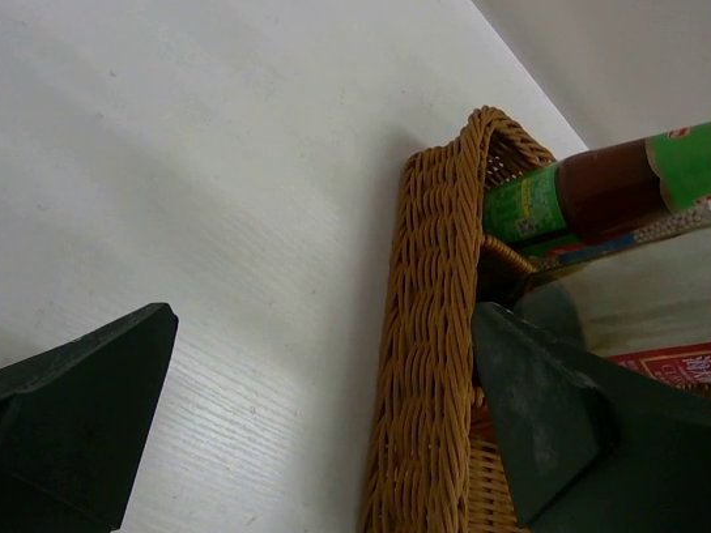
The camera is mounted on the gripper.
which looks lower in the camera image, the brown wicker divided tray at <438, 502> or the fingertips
In the camera image, the brown wicker divided tray at <438, 502> appears lower than the fingertips.
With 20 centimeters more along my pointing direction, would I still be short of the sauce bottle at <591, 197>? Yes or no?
No.
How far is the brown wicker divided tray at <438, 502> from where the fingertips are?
Around 11.6 centimeters, I'd say.
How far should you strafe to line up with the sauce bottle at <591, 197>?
13.8 centimeters to the right to line up with the sauce bottle at <591, 197>.
